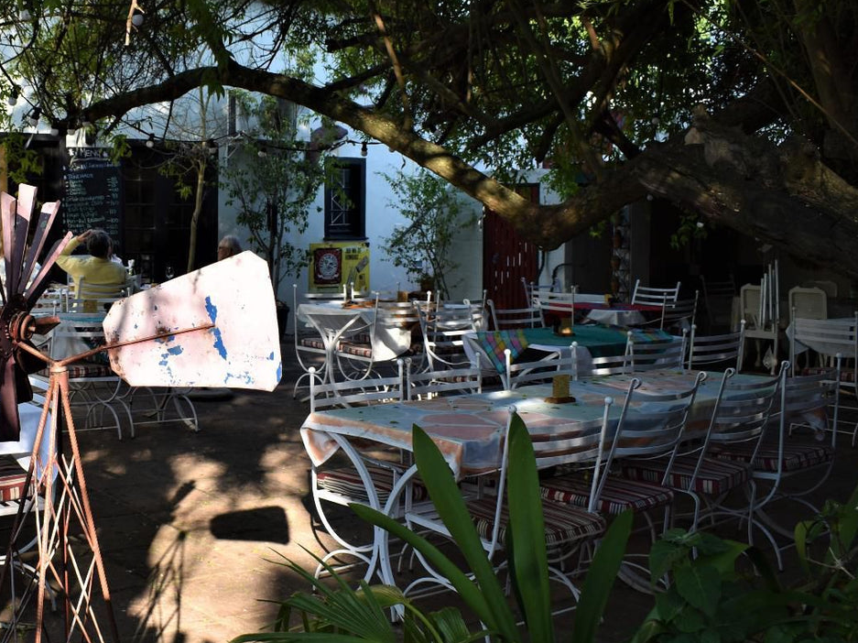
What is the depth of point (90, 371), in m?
7.801
